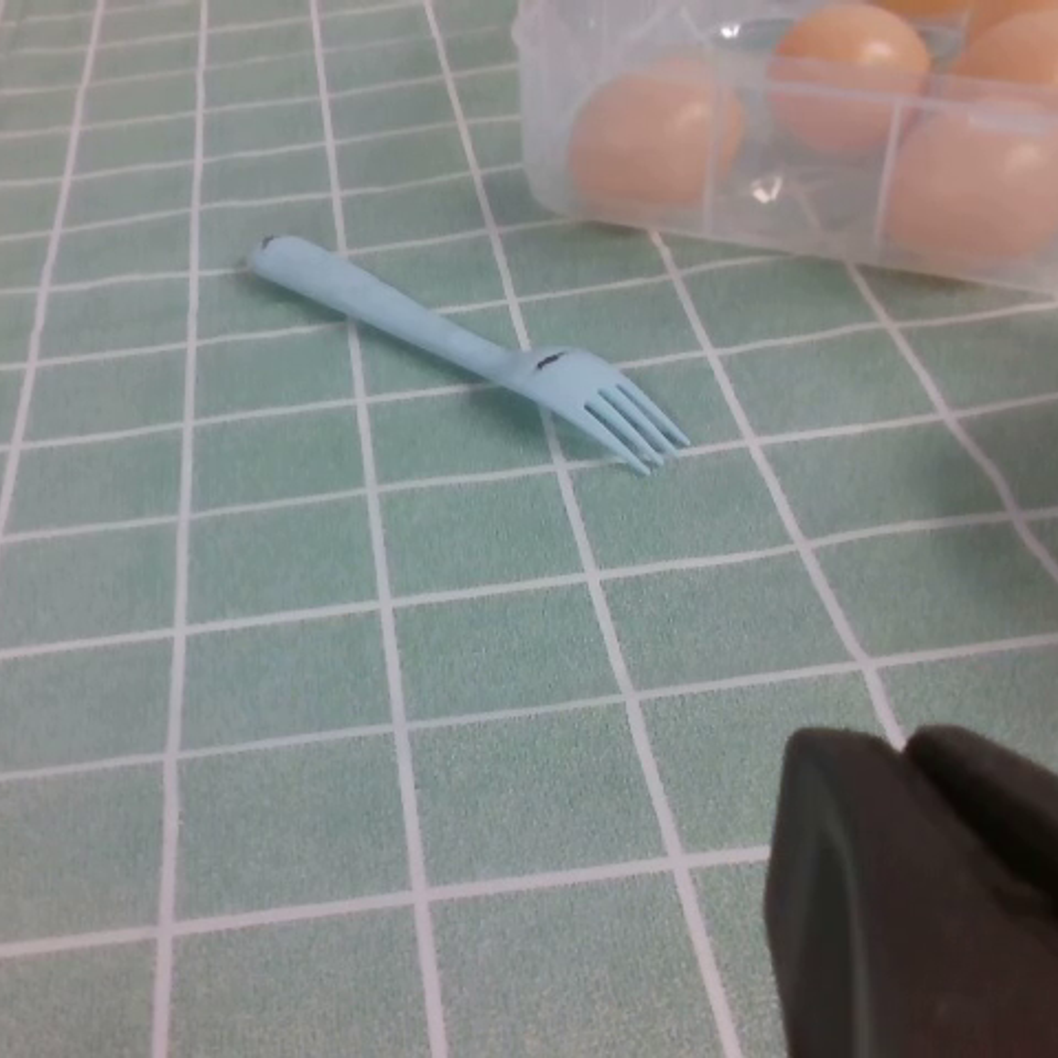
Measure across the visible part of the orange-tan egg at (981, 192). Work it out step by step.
Actual span ≈ 4.1 cm
Opposite edges: (971, 263), (994, 102)
Apparent span = √((994 − 971)² + (263 − 102)²) = 163 px
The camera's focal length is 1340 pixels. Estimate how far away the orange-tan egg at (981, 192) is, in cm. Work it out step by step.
Depth = focal length × actual span / apparent span = 1340 × 4.1 / 163 = 33.7 cm
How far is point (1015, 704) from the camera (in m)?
0.261
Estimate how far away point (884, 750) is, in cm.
10.8
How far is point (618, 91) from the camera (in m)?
0.368
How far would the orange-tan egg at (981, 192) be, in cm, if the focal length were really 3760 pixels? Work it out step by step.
Depth = focal length × actual span / apparent span = 3760 × 4.1 / 163 = 94.6 cm
